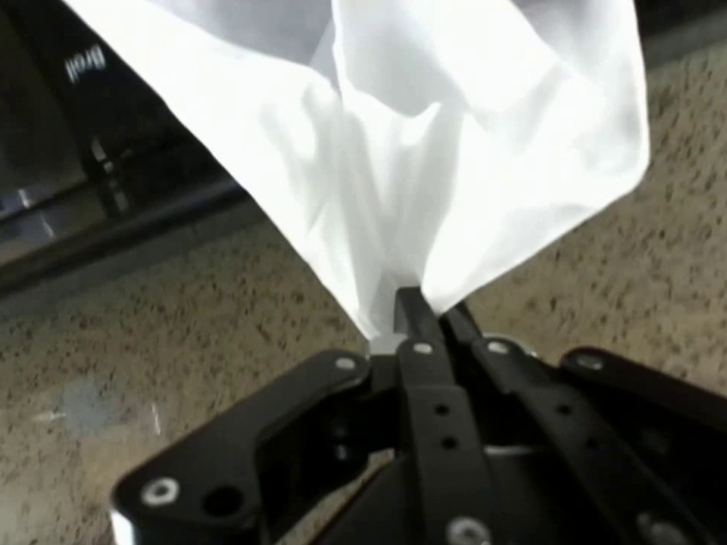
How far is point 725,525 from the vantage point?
0.086 meters

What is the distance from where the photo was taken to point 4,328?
12.51 inches

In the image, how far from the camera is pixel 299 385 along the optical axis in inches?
4.39

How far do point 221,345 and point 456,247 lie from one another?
0.542ft

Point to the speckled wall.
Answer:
[209,318]

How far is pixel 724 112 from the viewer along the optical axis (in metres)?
0.246

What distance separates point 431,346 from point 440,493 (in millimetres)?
57

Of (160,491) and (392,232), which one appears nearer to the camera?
(160,491)

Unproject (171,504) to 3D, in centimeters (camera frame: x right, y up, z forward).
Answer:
(-2.8, -3.4, 8.1)

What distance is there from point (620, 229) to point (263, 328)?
0.568 feet

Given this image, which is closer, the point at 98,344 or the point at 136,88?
the point at 136,88

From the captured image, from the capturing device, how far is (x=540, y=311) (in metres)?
0.253

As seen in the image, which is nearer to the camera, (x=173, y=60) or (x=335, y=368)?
(x=335, y=368)

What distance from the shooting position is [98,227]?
0.183 metres

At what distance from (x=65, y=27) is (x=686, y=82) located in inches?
9.75

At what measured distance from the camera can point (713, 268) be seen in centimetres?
24.0

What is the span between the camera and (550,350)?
0.252 m

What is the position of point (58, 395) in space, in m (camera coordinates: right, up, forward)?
(-0.172, -0.070, 0.305)
